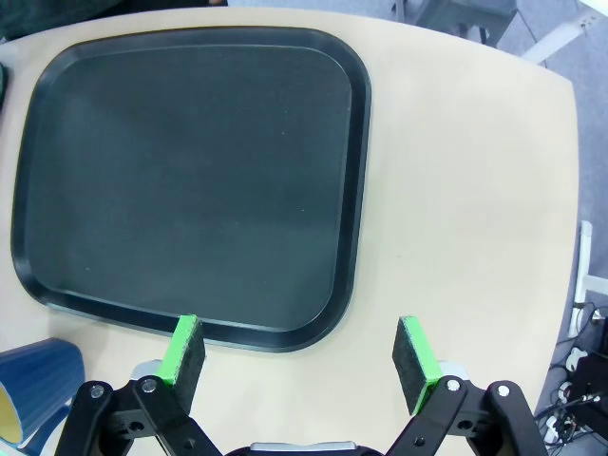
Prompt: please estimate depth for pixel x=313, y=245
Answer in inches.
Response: 10.8 in

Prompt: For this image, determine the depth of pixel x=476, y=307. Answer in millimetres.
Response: 279 mm

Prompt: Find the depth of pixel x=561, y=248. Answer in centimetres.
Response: 27.5 cm

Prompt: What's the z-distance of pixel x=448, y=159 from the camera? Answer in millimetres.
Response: 275 mm

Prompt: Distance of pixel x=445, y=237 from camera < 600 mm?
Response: yes

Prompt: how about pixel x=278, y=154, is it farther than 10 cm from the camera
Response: yes

